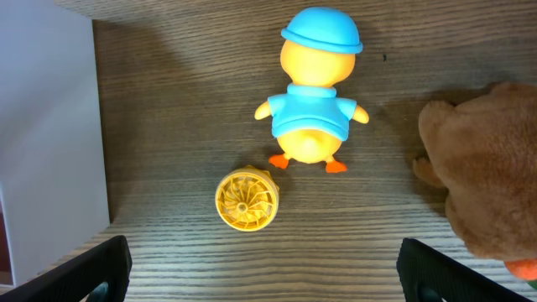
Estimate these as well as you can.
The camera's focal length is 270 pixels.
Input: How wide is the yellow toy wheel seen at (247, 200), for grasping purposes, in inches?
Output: 2.0
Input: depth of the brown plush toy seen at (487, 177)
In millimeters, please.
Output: 150
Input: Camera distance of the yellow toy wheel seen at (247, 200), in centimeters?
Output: 21.7
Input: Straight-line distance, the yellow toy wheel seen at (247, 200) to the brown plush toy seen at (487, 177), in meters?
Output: 0.155
